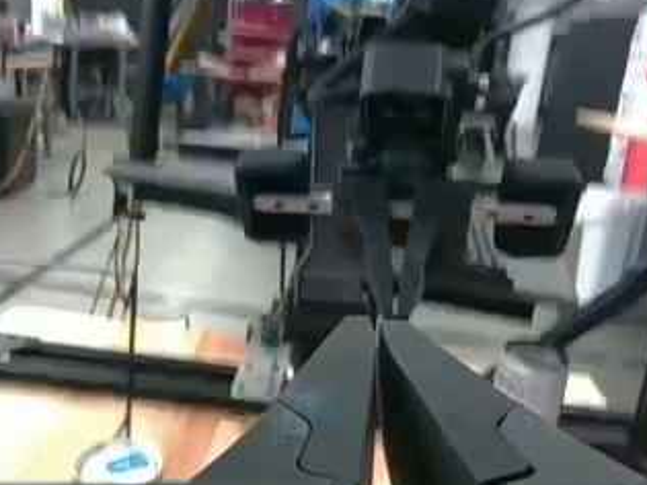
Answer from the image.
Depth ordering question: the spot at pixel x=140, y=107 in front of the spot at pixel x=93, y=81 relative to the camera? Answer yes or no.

yes

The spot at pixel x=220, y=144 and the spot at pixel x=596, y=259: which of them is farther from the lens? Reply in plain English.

The spot at pixel x=596, y=259 is more distant.

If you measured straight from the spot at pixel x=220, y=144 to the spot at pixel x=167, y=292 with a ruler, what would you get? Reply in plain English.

I'd say 199 centimetres.

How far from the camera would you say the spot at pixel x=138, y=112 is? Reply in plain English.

114 centimetres or so.

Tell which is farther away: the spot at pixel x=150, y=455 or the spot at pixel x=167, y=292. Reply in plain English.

The spot at pixel x=167, y=292 lies farther out.

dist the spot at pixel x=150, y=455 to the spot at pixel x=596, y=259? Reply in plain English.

Somewhere around 336 centimetres.

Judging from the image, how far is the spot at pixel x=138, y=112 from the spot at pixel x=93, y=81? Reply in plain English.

Around 461 centimetres, point to point.

